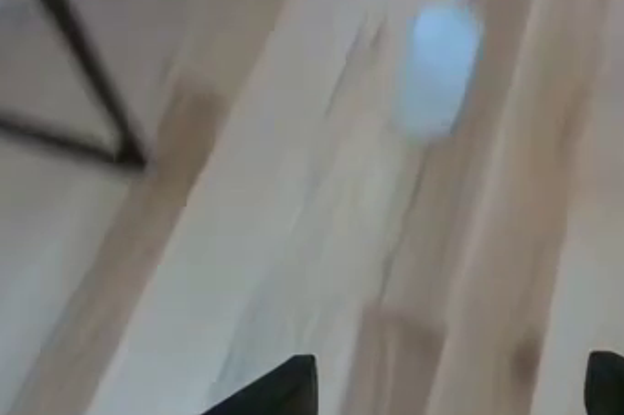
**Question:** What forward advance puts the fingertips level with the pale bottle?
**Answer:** 0.174 metres from the fingertips.

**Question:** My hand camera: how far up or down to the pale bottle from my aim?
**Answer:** 0.053 metres up relative to the gripper axis.

